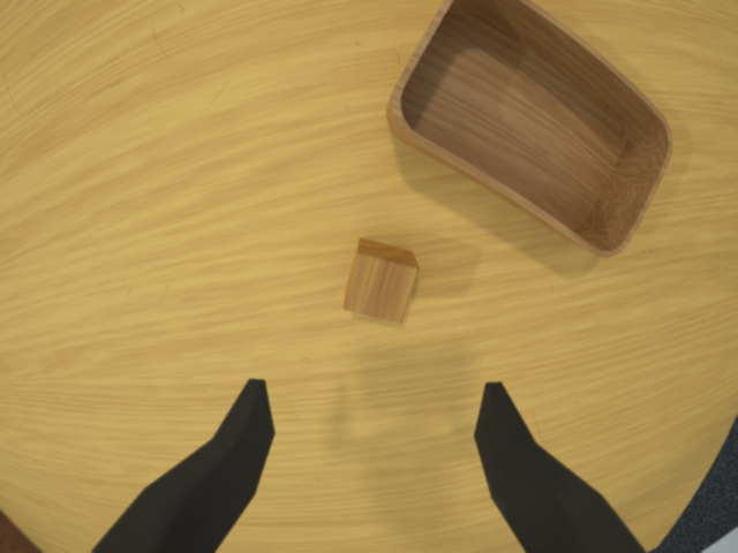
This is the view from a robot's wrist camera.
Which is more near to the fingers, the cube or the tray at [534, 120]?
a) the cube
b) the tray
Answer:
a
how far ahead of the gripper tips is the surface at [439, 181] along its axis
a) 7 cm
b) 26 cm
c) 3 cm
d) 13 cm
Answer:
d
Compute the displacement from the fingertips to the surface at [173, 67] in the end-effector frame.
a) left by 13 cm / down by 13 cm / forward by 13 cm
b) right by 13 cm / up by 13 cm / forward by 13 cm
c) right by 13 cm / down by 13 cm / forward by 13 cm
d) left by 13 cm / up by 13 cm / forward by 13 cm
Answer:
d
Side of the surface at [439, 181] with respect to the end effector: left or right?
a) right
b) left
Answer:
a
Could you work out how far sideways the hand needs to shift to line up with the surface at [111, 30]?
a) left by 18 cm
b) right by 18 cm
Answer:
a
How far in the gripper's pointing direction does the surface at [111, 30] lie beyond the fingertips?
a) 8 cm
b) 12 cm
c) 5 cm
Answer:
b
